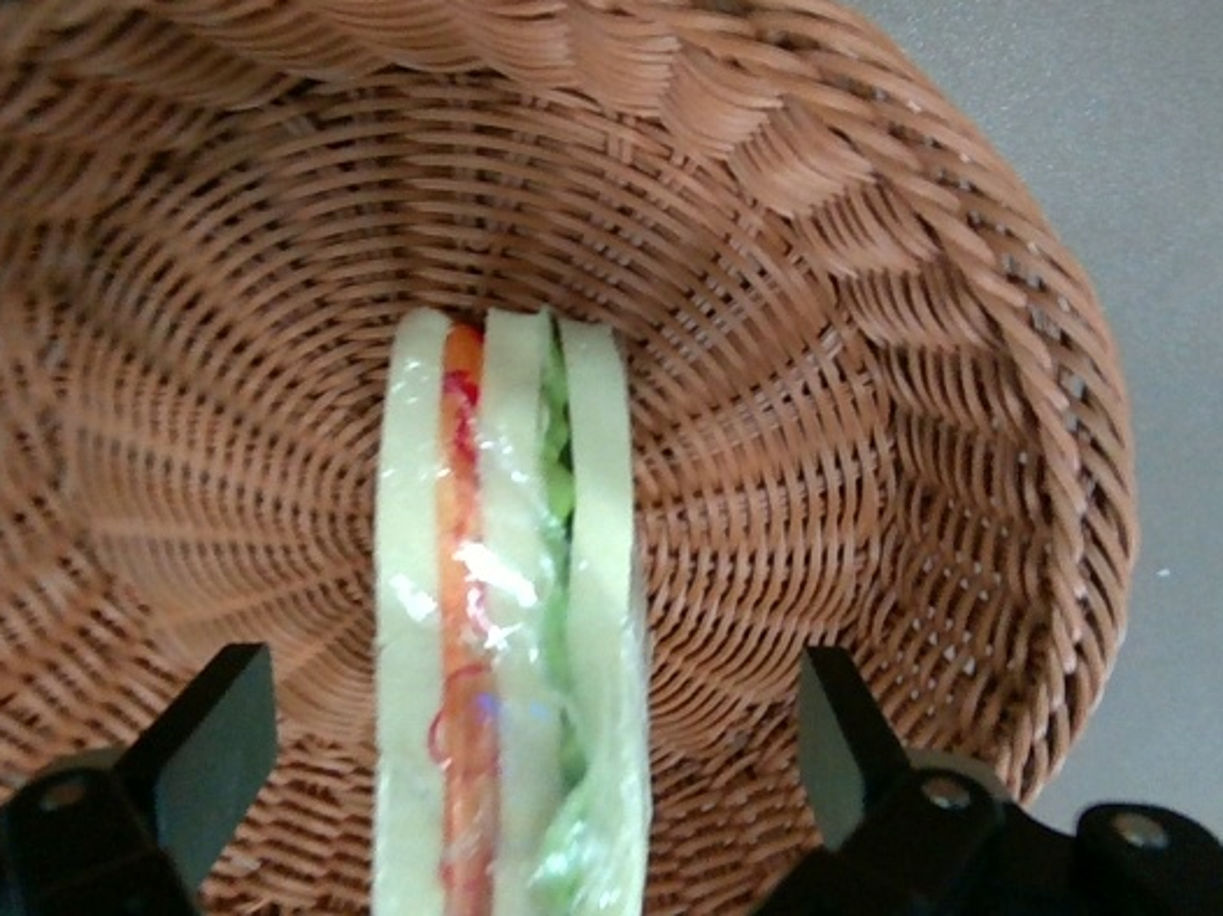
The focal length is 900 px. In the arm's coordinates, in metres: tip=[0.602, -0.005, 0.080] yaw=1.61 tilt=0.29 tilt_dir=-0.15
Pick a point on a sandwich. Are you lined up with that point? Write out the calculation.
Sandwich: at (512, 614)
Where the gripper would land: (546, 644)
Offset right in the picture: about -0.006 m
Offset up in the picture: about 0.004 m
Picture right, in the arm's axes = (cos(yaw), sin(yaw)) = (cos(1.61), sin(1.61)) = (-0.039, 0.999)
Picture up, in the arm's axes = (-sin(yaw), cos(yaw)) = (-0.999, -0.039)
Move = offset right * picture right + offset up * picture up = -0.006 * (-0.039, 0.999) + 0.004 * (-0.999, -0.039) = (-0.004, -0.006) m
New position = tip + move = (0.602, -0.005) + (-0.004, -0.006) = (0.598, -0.011) m
Distance to move = sqrt((-0.004)^2 + (-0.006)^2) = 0.007 m
Lined up (within 0.02 m)? 0.007 < 0.02, so yes
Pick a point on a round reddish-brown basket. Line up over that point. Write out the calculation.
Round reddish-brown basket: at (840, 222)
Where the gripper would land: (546, 644)
Offset right in the picture: about 0.056 m
Offset up in the picture: about 0.067 m
Picture right, in the arm's axes = (cos(yaw), sin(yaw)) = (cos(1.61), sin(1.61)) = (-0.039, 0.999)
Picture up, in the arm's axes = (-sin(yaw), cos(yaw)) = (-0.999, -0.039)
Move = offset right * picture right + offset up * picture up = 0.056 * (-0.039, 0.999) + 0.067 * (-0.999, -0.039) = (-0.069, 0.053) m
New position = tip + move = (0.602, -0.005) + (-0.069, 0.053) = (0.533, 0.048) m
Distance to move = sqrt((-0.069)^2 + 0.053^2) = 0.087 m
Lined up to begin with (within 0.02 m)? 0.087 >= 0.02, so no
